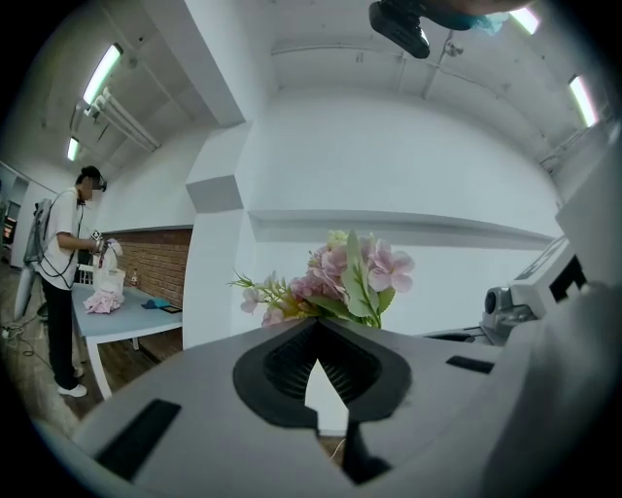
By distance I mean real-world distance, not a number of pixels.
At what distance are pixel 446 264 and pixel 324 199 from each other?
35.36 inches

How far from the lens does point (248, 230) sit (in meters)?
0.84

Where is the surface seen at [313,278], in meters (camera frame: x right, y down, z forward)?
(0.001, 0.025, 0.117)

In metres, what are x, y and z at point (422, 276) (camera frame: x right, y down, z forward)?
(0.675, 0.179, 0.773)

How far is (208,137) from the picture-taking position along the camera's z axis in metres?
0.81

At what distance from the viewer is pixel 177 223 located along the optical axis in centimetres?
91.8

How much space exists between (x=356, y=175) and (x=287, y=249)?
0.61 meters

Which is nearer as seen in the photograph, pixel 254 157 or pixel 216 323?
pixel 216 323

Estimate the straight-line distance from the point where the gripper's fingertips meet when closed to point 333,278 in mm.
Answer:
31

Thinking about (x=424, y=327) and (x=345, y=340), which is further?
(x=424, y=327)

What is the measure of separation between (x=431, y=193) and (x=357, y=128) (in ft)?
2.25

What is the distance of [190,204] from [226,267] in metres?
0.71

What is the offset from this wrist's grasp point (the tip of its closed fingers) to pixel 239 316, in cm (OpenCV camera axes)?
(-41.4, 33.1, 61.5)

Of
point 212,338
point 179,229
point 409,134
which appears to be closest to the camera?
point 212,338

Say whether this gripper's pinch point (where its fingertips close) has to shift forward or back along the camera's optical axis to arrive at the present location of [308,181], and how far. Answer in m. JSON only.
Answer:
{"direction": "forward", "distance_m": 0.701}

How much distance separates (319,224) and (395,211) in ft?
1.48

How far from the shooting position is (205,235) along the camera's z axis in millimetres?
784

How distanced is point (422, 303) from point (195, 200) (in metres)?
1.56

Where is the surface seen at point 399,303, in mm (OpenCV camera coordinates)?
(513, 330, 757)

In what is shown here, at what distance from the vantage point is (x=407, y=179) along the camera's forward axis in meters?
0.75

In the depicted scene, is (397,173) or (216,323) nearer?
(216,323)

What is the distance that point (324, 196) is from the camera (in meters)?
0.78

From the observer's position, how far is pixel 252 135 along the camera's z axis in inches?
30.90

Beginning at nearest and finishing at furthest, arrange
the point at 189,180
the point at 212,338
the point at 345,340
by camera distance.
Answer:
1. the point at 345,340
2. the point at 212,338
3. the point at 189,180

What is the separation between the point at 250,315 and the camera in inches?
32.33

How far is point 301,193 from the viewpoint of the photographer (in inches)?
31.45

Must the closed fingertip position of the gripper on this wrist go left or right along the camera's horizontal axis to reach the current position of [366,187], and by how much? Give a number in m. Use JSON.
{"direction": "right", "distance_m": 0.298}
